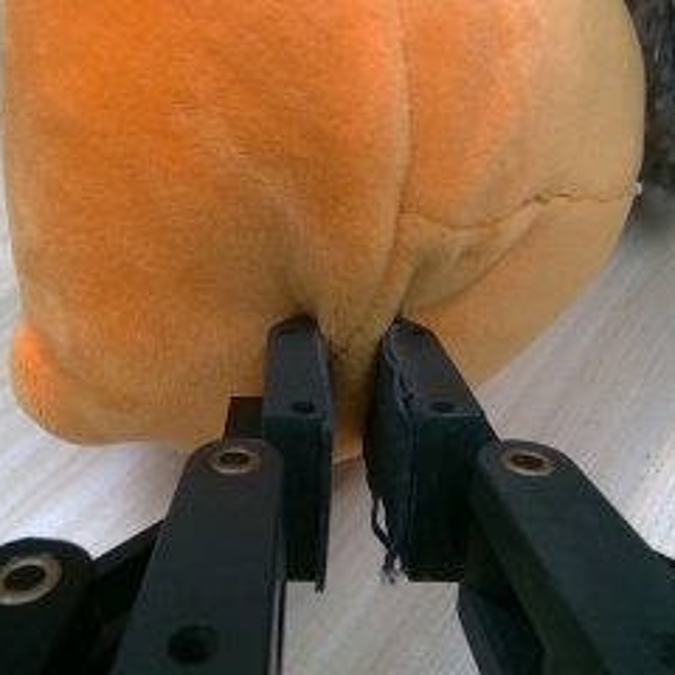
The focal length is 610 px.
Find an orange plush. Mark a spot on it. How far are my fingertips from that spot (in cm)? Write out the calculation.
Where the fingertips would meet: pixel (347, 378), depth ≈ 11.4 cm
Orange plush: pixel (350, 161), depth ≈ 9.9 cm
Ahead = object depth - fingertip depth = 9.9 - 11.4 = -1.5 cm
Right of the fingertips ≈ -0.1 cm
Down from the fingertips ≈ -3.6 cm
Straight-line distance = sqrt(ahead^2 + right^2 + down^2) = sqrt((-1.5)^2 + (-0.1)^2 + (-3.6)^2) = 3.9 cm
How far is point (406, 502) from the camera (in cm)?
7.9
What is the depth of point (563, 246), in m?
0.110
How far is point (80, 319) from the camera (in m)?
0.101
